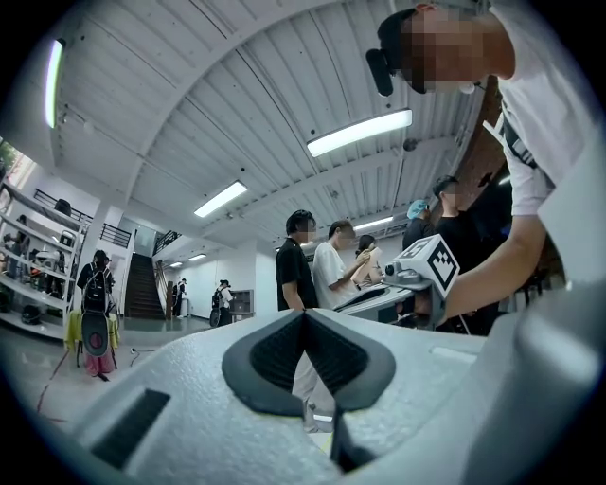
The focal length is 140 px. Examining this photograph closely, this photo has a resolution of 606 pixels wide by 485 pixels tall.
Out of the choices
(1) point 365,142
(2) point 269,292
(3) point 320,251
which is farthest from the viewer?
(2) point 269,292

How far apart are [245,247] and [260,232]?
2.277ft

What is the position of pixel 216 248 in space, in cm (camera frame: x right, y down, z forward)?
(-302.7, 29.0, 450.2)

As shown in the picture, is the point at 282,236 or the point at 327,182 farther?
the point at 282,236

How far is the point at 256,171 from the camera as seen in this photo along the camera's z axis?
7.008 ft

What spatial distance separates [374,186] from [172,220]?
15.841ft

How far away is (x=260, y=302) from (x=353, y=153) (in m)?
4.04

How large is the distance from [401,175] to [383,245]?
2.57 m

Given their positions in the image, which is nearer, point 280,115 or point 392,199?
point 280,115

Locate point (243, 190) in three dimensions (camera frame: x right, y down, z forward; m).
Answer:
(-0.857, -0.708, 1.897)

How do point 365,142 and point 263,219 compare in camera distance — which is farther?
point 263,219

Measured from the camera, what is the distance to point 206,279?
14.344 ft

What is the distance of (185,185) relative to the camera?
1.98m

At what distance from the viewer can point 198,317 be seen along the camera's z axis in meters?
4.29

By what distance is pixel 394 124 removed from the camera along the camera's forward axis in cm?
115.8

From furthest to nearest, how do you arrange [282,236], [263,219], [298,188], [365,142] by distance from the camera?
[282,236]
[263,219]
[298,188]
[365,142]

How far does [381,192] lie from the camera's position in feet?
9.73

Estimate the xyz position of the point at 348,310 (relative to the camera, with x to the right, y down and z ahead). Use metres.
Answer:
(0.056, 0.087, 0.163)

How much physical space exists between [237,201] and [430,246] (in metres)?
3.09

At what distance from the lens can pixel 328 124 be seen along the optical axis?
1.54 meters

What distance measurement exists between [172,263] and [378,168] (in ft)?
25.08

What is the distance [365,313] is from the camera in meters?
0.15

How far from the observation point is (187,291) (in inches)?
183.30
